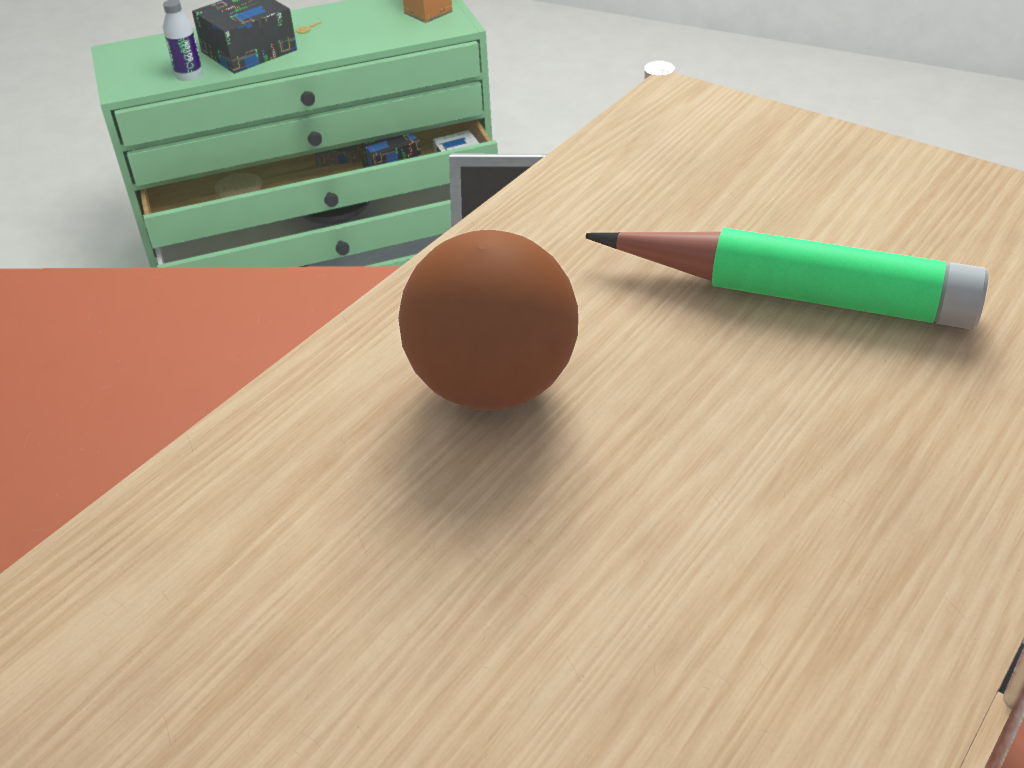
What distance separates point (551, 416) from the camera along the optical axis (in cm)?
28.2

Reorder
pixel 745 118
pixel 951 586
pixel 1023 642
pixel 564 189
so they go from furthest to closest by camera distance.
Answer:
pixel 1023 642, pixel 745 118, pixel 564 189, pixel 951 586

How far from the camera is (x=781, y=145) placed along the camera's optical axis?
37.1 cm

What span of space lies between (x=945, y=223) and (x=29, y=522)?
0.784 meters

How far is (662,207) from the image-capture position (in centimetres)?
34.7

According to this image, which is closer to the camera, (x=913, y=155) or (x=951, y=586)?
(x=951, y=586)

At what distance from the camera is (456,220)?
948mm

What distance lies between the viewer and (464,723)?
8.66 inches

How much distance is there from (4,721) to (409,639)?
0.260 feet

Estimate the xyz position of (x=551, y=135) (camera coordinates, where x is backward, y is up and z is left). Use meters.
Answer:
(-2.762, 0.592, -0.094)

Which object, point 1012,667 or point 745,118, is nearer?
point 745,118

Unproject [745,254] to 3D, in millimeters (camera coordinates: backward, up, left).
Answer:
(-304, 34, -61)

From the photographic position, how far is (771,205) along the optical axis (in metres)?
0.346

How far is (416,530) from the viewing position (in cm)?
25.6

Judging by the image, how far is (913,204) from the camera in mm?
343

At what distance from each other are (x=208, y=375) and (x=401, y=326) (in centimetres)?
80.6

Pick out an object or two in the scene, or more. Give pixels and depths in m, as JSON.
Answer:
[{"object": "ball", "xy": [488, 320], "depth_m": 0.255}]

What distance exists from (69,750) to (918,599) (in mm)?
170
